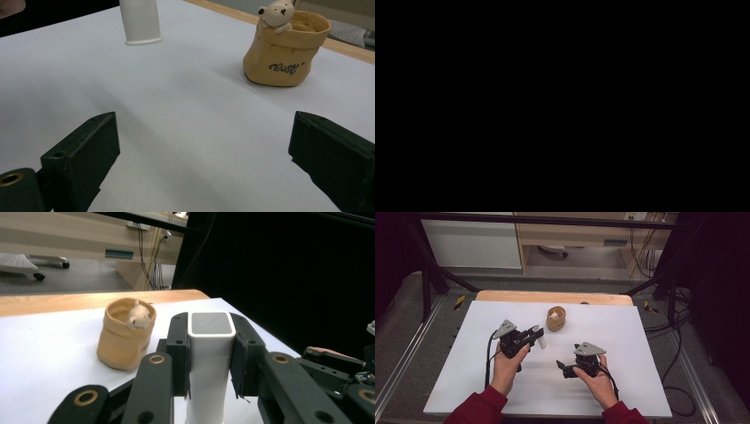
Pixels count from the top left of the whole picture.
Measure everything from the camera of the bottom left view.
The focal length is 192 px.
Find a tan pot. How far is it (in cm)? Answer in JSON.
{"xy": [125, 340], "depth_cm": 24.8}
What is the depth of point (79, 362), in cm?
26.2
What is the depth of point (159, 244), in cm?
156.1
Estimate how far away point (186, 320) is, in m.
0.101
